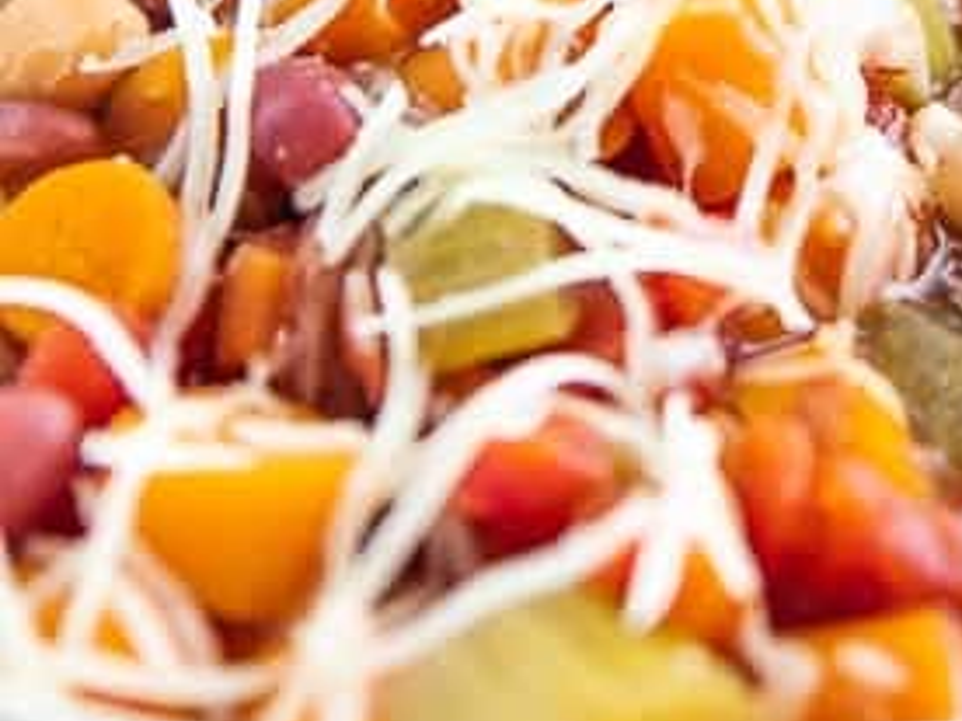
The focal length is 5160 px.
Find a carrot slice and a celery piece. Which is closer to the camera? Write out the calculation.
Carrot slice: pixel (709, 88), depth ~ 42.6 cm
Celery piece: pixel (566, 687), depth ~ 37.3 cm
Comparison: 37.3 < 42.6
Closer: celery piece
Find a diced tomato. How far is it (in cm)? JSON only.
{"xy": [852, 531], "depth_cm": 39.0}
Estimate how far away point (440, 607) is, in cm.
38.0
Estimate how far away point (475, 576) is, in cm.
38.6
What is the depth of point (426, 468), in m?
0.389
